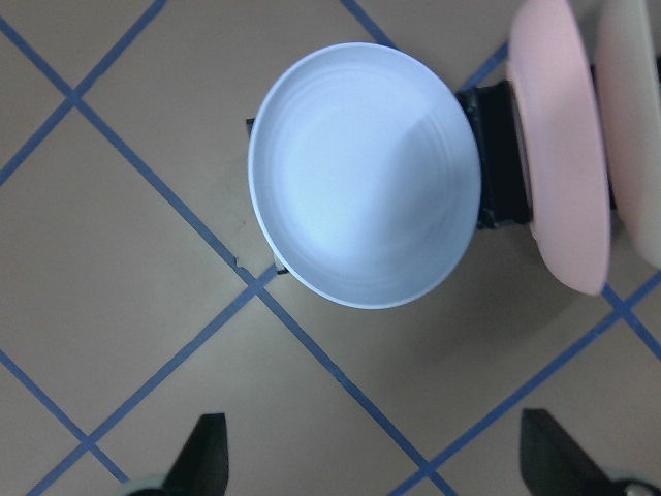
[INFO] the point at (546, 99)-to-point at (147, 248) depth gap: 18 cm
